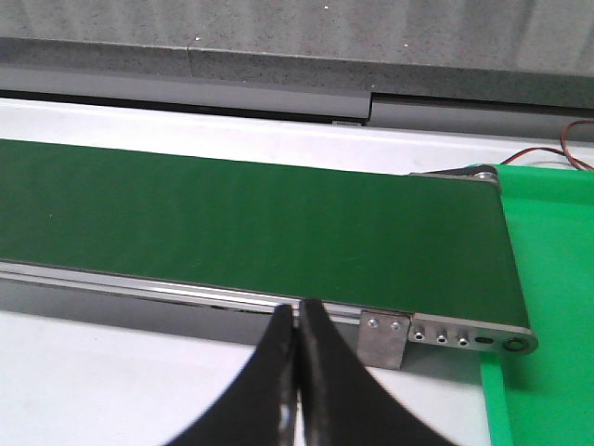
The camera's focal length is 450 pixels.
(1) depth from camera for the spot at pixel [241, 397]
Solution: 0.07 meters
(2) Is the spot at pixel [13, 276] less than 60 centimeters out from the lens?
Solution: yes
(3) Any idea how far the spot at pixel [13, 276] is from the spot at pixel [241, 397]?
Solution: 0.31 meters
